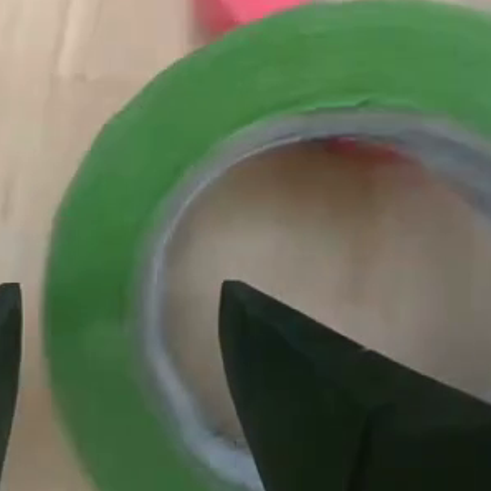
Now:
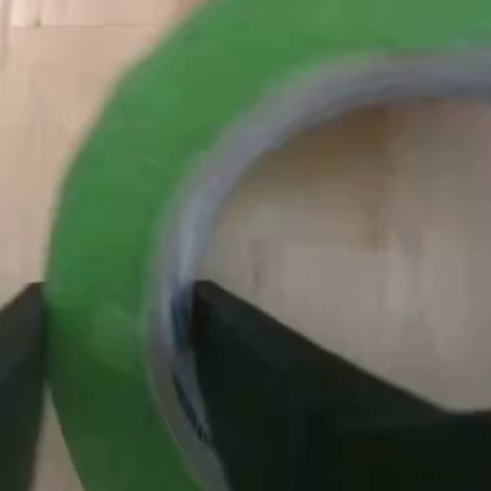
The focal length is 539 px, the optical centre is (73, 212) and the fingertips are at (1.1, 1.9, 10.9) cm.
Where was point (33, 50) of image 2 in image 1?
[76, 99]
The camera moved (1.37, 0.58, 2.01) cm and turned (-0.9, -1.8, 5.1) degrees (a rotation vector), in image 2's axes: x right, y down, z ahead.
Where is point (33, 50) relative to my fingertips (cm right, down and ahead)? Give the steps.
Match in image 1: (76, 99)
Lens distortion: small
With the camera's turn undone = (76, 99) rotated by (0.9, 1.8, -5.1) degrees = (82, 90)
Parallax in x = 82 − 33 = 49 px
Pixels from centre = 82 − 73 = 9 px
Depth = (focal length × move right − pixels from centre × move ahead) / parallax = (539 × 1.37 − 9 × 2.01) / 49 = (738.43 − 18.09) / 49 = 720.34 / 49 = 14.7 cm
Right of the camera = (x − centre x) × depth / focal length = (33 − 73) × 14.7 / 539 = -1.1 cm
Down from the camera = (y − centre y) × depth / focal length = (50 − 212) × 14.7 / 539 = -4.4 cm
From the fingertips = (right, down, depth) − fingertips = (-1.1, -4.4, 14.7) − (1.1, 1.9, 10.9) = (-2.2, -6.3, 3.8) cm
Between the fingers? no
